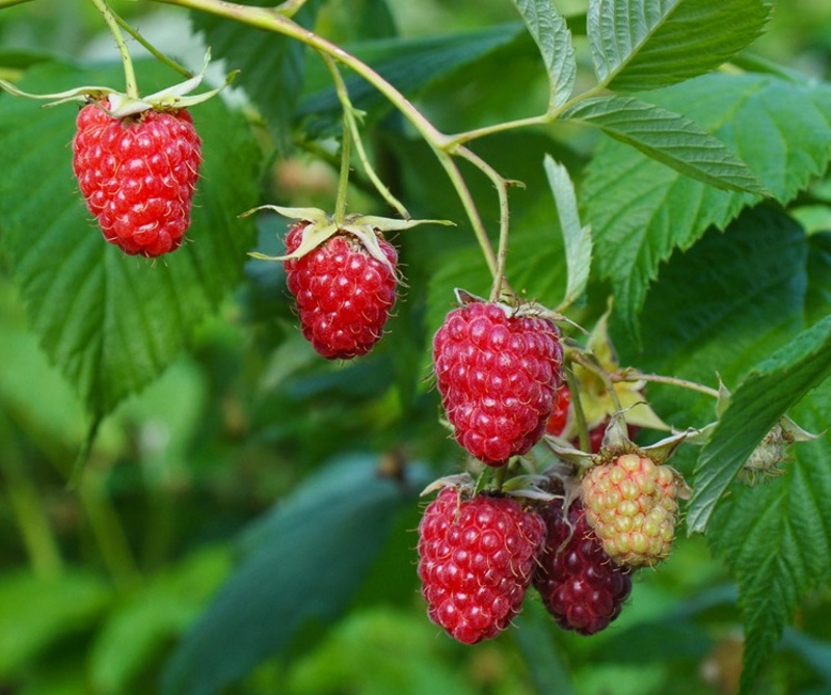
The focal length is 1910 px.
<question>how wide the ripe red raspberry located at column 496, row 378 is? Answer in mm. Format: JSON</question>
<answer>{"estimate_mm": 17}</answer>
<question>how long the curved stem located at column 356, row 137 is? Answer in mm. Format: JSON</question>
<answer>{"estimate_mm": 27}</answer>
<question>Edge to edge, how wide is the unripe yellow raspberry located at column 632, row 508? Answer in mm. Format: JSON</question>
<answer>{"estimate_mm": 12}</answer>
